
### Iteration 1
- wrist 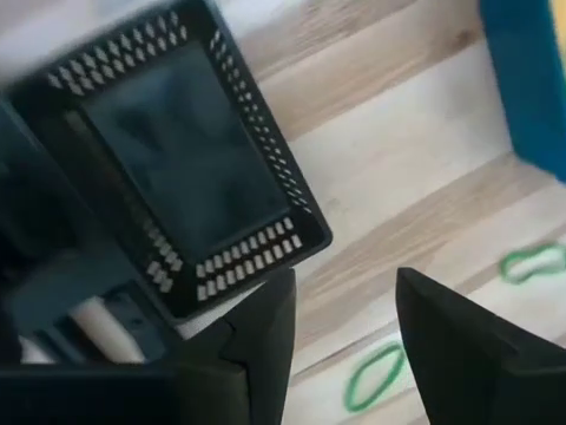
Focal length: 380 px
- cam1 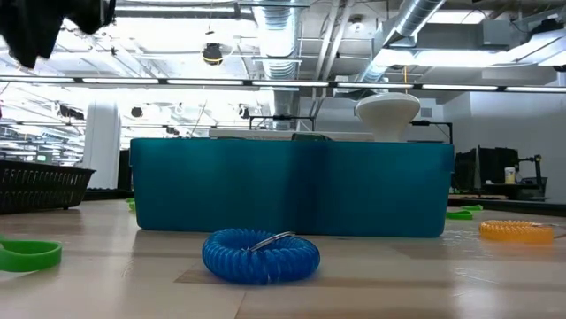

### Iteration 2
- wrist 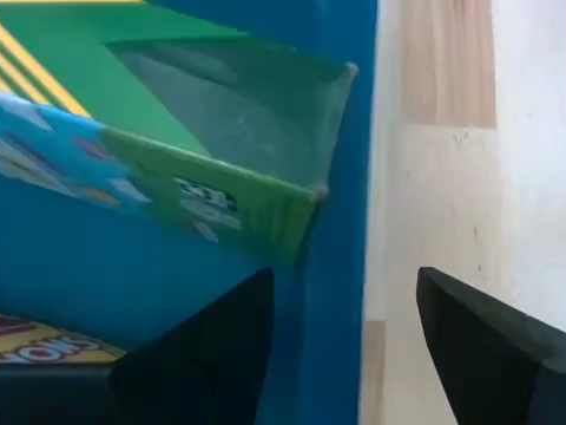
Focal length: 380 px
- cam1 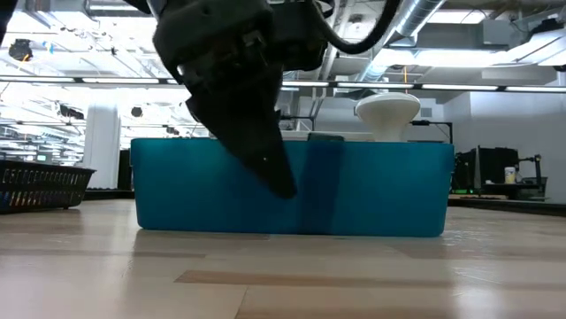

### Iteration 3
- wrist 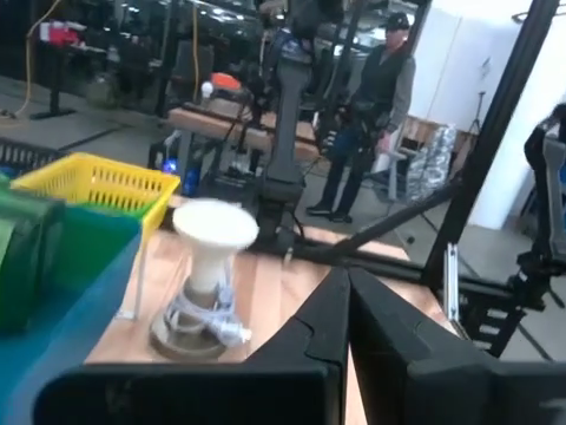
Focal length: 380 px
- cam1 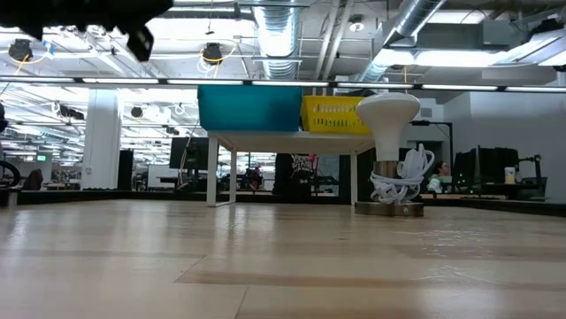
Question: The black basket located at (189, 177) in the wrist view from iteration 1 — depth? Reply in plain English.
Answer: Its depth is about 26.6 centimetres.

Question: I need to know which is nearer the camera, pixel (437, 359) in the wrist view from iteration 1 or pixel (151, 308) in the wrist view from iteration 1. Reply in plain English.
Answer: It looks like pixel (437, 359) in the wrist view from iteration 1 is nearer.

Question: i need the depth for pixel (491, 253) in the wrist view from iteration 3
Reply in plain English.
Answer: I'd say 367.2 centimetres.

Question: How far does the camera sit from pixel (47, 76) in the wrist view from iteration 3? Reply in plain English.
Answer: It's 470.4 centimetres away.

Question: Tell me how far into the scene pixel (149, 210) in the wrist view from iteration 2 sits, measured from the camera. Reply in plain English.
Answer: Pixel (149, 210) in the wrist view from iteration 2 sits about 12.0 centimetres away.

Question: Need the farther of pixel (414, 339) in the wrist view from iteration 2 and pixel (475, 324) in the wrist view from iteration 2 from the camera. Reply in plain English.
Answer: It's pixel (414, 339) in the wrist view from iteration 2.

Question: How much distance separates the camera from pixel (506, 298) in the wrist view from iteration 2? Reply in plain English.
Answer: Pixel (506, 298) in the wrist view from iteration 2 sits about 13.1 centimetres away.

